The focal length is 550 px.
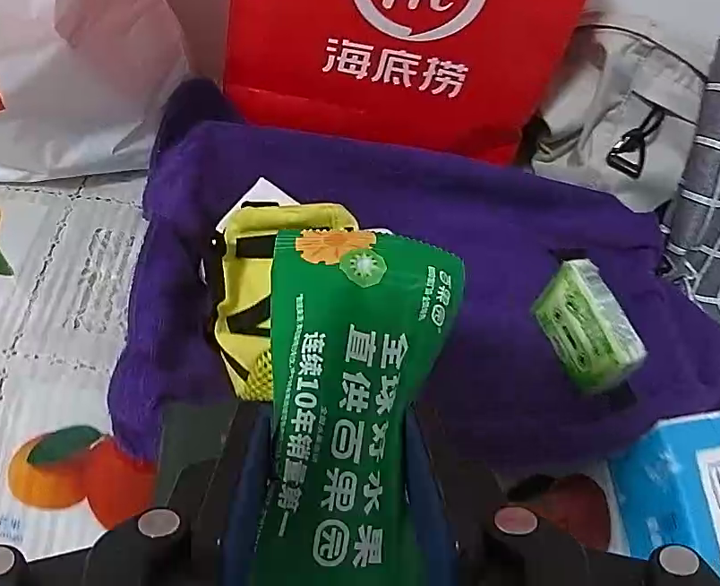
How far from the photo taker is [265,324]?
0.887 feet

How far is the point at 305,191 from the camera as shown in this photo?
0.360 m

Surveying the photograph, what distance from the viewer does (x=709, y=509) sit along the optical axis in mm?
234

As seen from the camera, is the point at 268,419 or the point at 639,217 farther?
the point at 639,217

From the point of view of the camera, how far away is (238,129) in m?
0.349

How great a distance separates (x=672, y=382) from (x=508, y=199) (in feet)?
0.598

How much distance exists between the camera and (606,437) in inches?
10.81

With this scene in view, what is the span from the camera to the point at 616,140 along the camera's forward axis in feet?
1.318

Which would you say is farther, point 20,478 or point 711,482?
point 711,482

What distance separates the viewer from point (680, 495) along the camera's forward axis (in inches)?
9.46

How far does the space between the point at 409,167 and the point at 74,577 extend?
0.349 meters

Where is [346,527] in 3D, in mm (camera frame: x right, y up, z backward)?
(-2, -44, -98)

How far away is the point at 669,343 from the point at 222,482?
347 mm

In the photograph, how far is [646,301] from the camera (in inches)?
14.26

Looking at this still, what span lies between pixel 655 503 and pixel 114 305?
0.323m

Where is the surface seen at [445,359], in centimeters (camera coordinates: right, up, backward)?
(5.0, -3.9, -32.0)

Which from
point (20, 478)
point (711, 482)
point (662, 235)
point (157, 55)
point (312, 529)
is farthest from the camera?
point (662, 235)

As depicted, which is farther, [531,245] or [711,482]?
[531,245]

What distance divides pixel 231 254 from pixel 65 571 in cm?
23.1

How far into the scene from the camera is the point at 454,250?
37.9 centimetres

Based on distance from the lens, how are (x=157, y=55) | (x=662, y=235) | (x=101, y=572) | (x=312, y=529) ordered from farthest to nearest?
(x=662, y=235)
(x=157, y=55)
(x=312, y=529)
(x=101, y=572)

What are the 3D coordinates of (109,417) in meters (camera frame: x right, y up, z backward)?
(-0.125, -0.063, -0.251)

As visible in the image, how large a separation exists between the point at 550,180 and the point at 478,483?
0.365m
